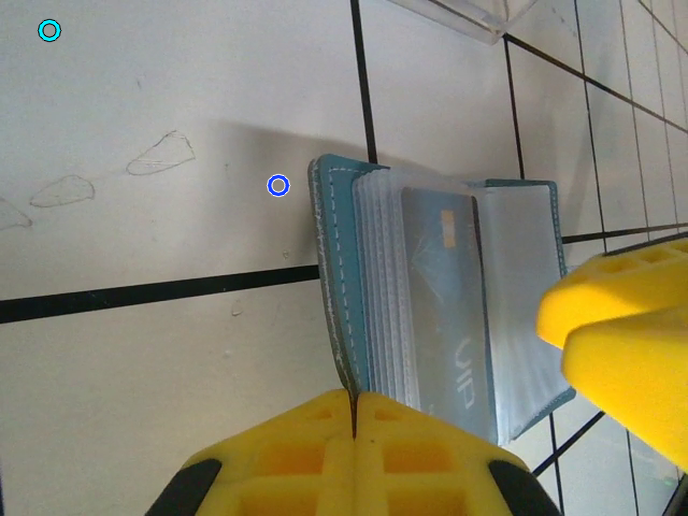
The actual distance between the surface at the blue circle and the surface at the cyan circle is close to 55mm.
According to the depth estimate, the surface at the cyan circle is 80mm from the camera.
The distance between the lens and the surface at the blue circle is 111mm.
